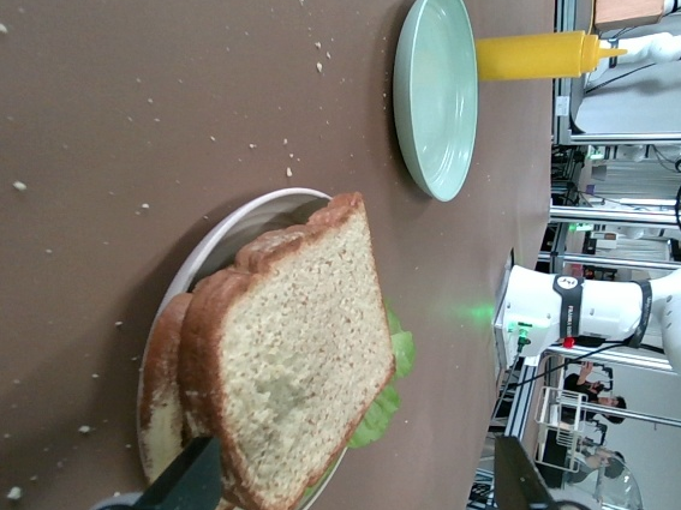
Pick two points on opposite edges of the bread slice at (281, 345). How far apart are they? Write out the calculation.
Real size ≈ 11.5 cm
Edge pixels: (260, 238), (309, 485)
Size in the image = √((309 − 260)² + (485 − 238)²) = 252 px
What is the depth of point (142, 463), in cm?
19.3
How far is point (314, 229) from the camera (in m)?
0.213
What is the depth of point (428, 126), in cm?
46.8
